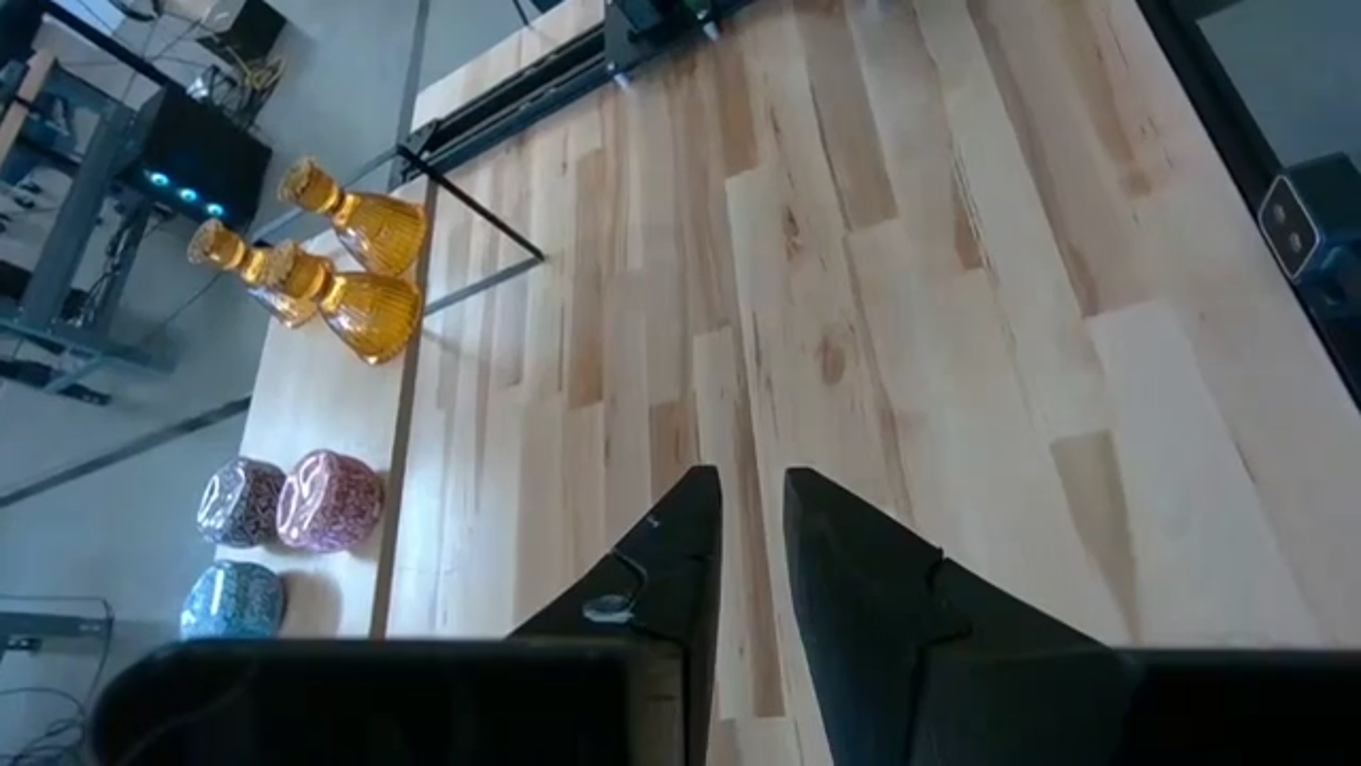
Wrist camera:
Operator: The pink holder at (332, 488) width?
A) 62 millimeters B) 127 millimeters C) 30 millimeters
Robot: A)
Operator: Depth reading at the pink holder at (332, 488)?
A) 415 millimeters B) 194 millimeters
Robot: A)
